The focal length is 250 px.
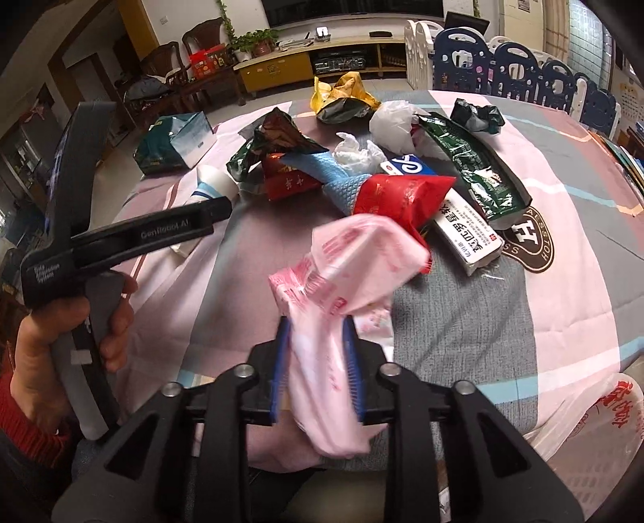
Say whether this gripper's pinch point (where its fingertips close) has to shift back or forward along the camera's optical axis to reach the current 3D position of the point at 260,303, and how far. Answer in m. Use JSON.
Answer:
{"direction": "forward", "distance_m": 0.060}

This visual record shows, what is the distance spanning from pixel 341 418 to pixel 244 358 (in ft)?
0.317

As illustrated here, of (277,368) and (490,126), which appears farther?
(490,126)

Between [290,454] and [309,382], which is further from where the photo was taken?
[290,454]

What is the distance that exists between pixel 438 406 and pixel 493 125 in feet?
1.092

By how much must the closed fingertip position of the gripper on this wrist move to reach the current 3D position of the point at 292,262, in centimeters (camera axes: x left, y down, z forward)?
(2.3, -3.5, 7.6)

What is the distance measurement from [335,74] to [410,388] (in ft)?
7.509

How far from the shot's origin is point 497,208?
159mm

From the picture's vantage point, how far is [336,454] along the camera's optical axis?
0.085m

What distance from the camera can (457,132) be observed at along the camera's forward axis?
7.38 inches

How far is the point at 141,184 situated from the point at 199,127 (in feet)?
0.549

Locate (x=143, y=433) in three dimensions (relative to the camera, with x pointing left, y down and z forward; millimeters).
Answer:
(49, 48, 43)

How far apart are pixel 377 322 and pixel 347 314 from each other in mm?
18

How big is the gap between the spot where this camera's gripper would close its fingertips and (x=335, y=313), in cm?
1.5

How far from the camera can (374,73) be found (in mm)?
1727

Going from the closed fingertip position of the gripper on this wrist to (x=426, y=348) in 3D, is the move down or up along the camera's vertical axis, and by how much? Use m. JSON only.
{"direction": "down", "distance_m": 0.021}

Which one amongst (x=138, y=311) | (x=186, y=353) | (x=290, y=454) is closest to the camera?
(x=290, y=454)

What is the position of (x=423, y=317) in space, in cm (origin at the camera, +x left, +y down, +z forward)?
(-7.3, 3.9, 15.9)

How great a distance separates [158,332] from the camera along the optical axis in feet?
0.618

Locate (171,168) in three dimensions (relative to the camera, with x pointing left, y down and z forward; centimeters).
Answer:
(25.6, -16.0, 35.2)

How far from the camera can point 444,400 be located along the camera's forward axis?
6.4 centimetres

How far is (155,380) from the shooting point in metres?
0.162

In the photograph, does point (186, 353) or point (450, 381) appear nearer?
point (450, 381)

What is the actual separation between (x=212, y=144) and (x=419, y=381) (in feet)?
1.487

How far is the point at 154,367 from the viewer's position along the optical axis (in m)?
0.170

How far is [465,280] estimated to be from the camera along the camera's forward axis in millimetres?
166

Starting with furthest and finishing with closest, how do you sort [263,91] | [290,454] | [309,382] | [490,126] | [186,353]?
1. [263,91]
2. [490,126]
3. [186,353]
4. [290,454]
5. [309,382]
